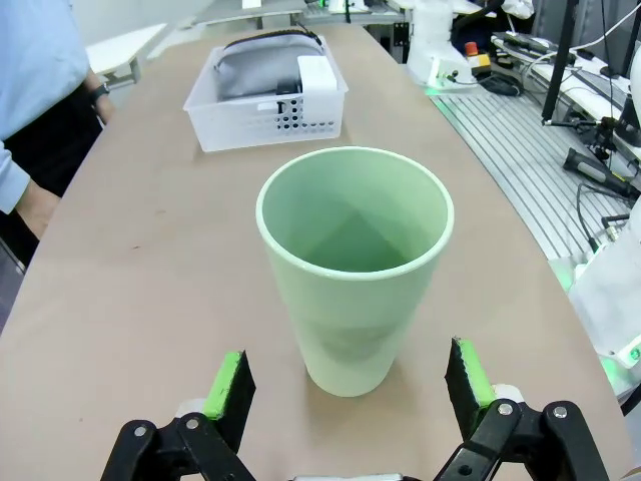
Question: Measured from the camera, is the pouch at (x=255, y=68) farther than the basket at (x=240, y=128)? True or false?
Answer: True

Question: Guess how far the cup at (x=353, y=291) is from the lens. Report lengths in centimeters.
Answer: Around 13.3 cm

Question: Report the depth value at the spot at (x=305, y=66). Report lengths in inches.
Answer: Around 19.7 in

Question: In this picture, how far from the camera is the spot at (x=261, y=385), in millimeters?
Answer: Around 262 mm

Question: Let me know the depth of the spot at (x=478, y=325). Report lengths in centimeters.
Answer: Around 29.1 cm

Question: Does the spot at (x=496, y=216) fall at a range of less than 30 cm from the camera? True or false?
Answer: False

